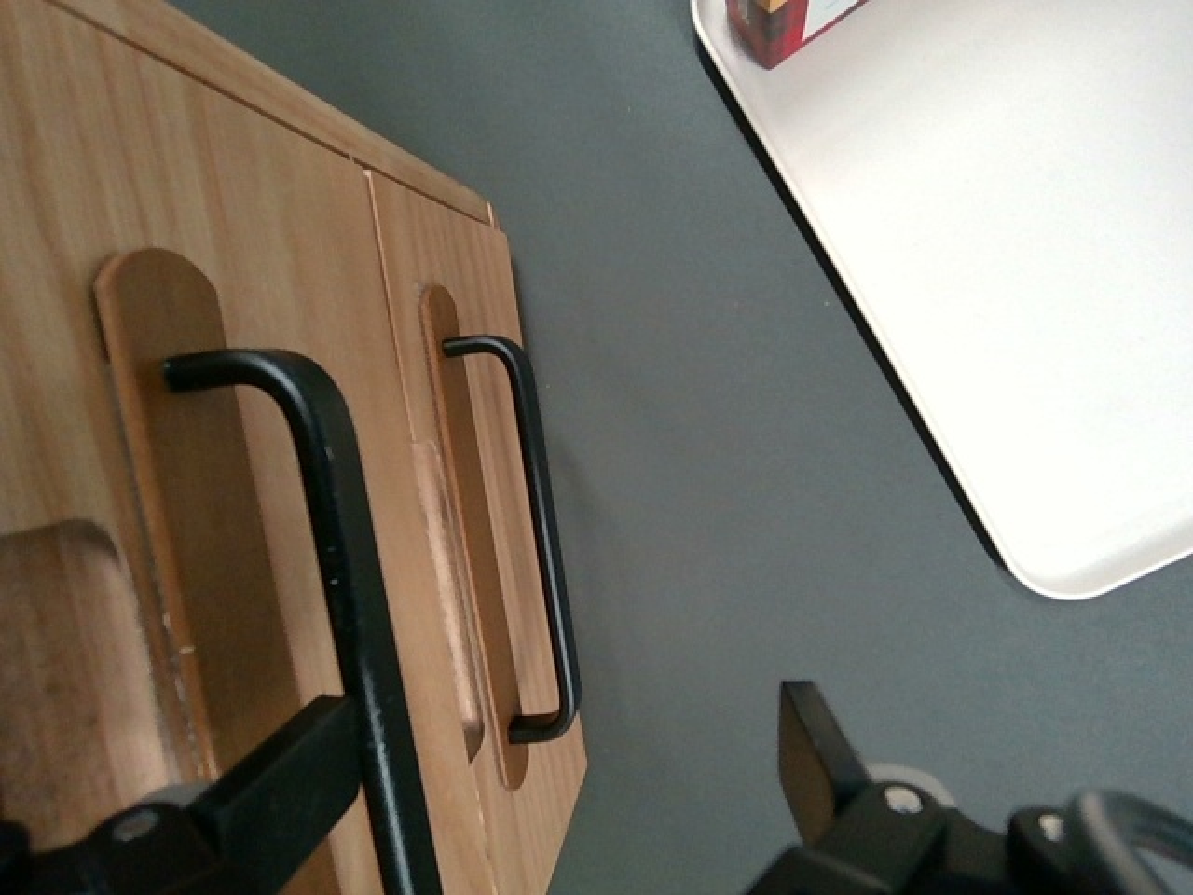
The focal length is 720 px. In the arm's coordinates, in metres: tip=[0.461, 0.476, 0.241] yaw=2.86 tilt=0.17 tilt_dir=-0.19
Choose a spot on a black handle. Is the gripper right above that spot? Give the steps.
Black handle: pixel (532, 728)
Going straight down, the gripper lands at: (666, 476)
Gap right in the image ≈ -0.045 m
Gap up in the image ≈ -0.083 m
Image right, in the arm's axes = (cos(yaw), sin(yaw)) = (cos(2.86), sin(2.86)) = (-0.961, 0.278)
Image up, in the arm's axes = (-sin(yaw), cos(yaw)) = (-0.278, -0.961)
Move = gap right × image right + gap up × image up = -0.045 × (-0.961, 0.278) + (-0.083) × (-0.278, -0.961) = (0.066, 0.067) m
Target = tip + move = (0.461, 0.476) + (0.066, 0.067) = (0.527, 0.543) m
Distance to move = √(0.066² + 0.067²) = 0.094 m
Lined up (within 0.02 m)? 0.094 ≥ 0.02, so no
